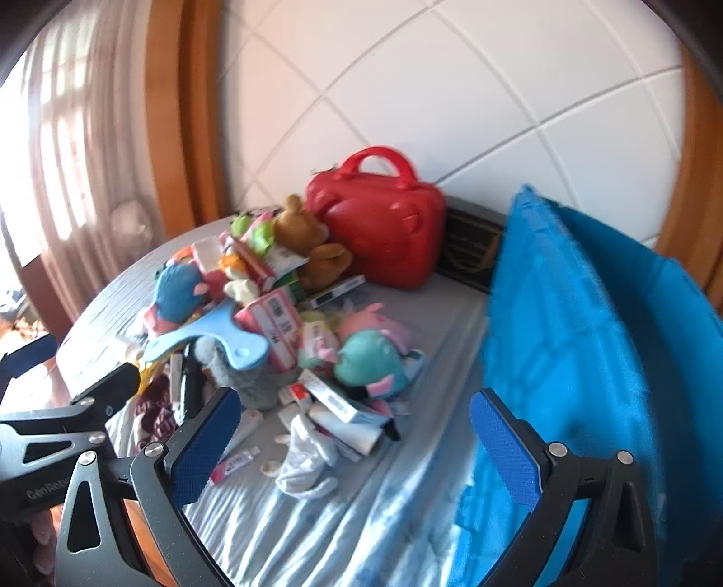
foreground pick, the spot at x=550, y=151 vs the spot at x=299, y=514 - The spot at x=299, y=514
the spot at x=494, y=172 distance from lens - 23.1 inches
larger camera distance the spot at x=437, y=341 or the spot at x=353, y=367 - The spot at x=437, y=341
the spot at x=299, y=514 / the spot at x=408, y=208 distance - 19.7 inches
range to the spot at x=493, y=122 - 20.2 inches
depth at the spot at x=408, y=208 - 18.9 inches
